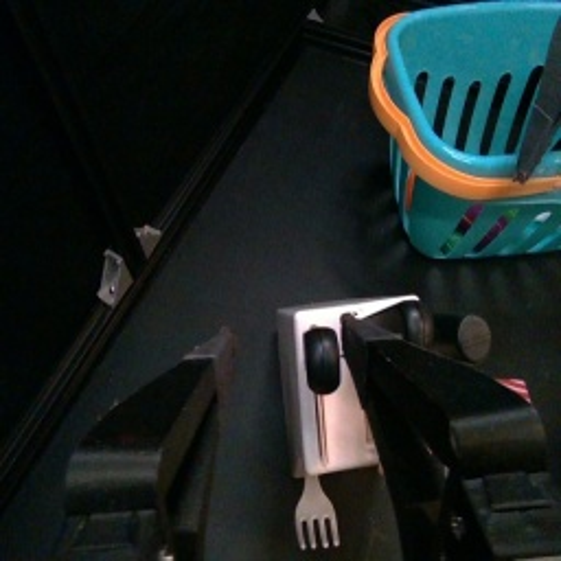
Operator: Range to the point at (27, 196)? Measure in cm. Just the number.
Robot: 24.0
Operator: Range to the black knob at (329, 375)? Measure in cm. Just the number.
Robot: 12.8
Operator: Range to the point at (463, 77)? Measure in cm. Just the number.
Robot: 36.3
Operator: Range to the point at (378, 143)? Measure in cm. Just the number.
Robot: 44.3
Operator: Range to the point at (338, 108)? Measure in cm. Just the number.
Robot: 47.4
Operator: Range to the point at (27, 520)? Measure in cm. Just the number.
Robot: 27.0
